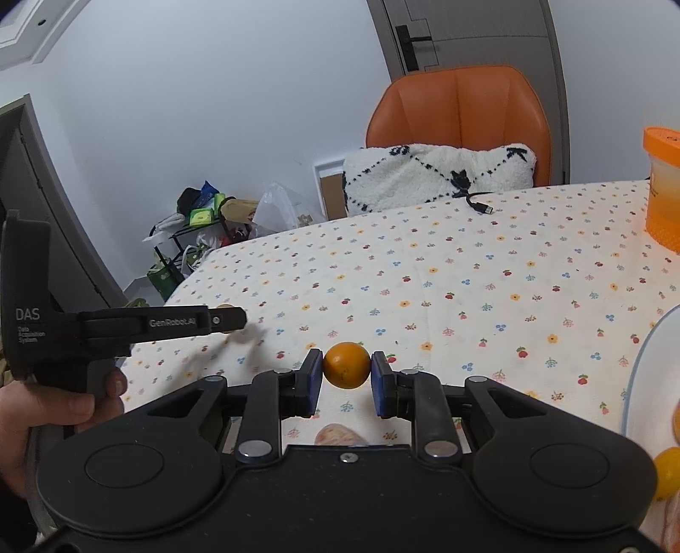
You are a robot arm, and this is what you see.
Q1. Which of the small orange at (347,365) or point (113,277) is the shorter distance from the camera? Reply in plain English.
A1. Looking at the small orange at (347,365) and point (113,277), the camera sits closer to the small orange at (347,365).

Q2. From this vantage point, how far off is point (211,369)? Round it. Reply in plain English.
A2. The image puts point (211,369) at a depth of 0.25 m.

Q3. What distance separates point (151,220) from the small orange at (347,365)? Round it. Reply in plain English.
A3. The straight-line distance between point (151,220) and the small orange at (347,365) is 2.30 m.

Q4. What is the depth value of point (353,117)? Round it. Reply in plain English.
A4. Point (353,117) sits 1.41 m from the camera.

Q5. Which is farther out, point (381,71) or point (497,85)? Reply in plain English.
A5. Between point (381,71) and point (497,85), the object deeper in the scene is point (381,71).

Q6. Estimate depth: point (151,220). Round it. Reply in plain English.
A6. In camera coordinates, point (151,220) has a depth of 1.90 m.

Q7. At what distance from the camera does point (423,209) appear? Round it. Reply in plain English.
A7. The depth of point (423,209) is 0.38 m.

